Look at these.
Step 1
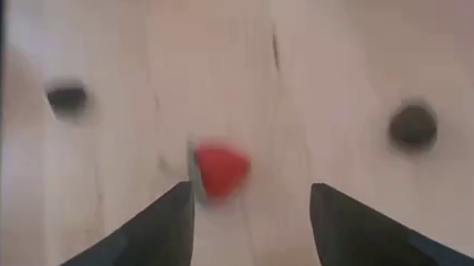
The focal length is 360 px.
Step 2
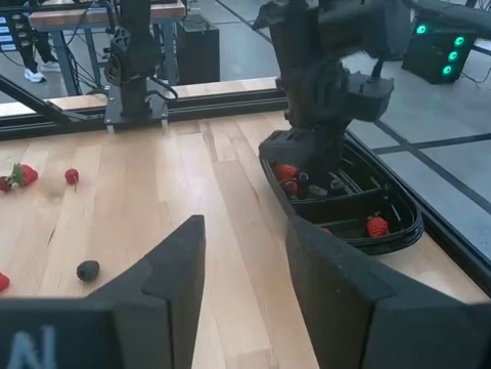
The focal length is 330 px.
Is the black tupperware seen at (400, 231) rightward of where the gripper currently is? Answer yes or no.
Yes
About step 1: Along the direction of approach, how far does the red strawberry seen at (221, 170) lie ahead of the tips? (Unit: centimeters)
8.8 centimeters more.
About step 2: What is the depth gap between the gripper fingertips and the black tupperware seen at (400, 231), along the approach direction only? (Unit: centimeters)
Estimated 25.5 centimeters.
